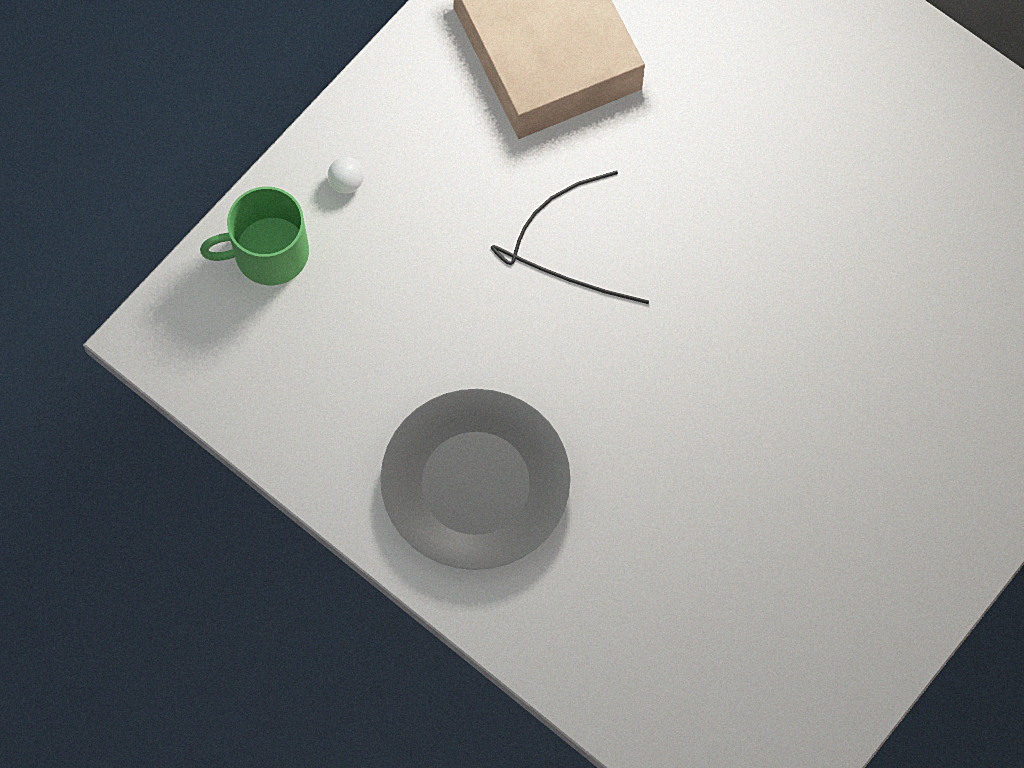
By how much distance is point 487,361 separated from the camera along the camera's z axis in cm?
288.1

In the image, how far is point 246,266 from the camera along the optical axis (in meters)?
2.88

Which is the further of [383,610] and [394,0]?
[394,0]

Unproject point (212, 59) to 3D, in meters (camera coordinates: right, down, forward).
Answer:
(-0.452, -0.490, 3.787)

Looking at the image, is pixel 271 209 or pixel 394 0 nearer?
pixel 271 209

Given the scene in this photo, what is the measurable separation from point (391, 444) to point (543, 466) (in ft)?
0.57

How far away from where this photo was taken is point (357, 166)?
9.594 feet

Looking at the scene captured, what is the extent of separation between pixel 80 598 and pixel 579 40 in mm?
1126

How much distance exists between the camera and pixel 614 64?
2.94 metres

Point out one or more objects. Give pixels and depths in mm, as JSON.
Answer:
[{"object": "plate", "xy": [475, 479], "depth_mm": 2829}, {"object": "mug", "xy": [264, 236], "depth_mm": 2929}]

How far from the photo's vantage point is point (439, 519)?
9.228 ft

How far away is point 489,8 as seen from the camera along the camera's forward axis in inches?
116.60

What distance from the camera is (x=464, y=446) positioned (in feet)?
9.32

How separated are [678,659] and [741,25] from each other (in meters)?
0.79

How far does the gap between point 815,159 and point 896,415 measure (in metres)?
0.33

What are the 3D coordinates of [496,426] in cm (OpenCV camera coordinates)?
(-1.8, 4.8, 284.7)

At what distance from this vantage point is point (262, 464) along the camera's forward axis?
111.74 inches

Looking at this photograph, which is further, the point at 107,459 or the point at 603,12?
the point at 107,459
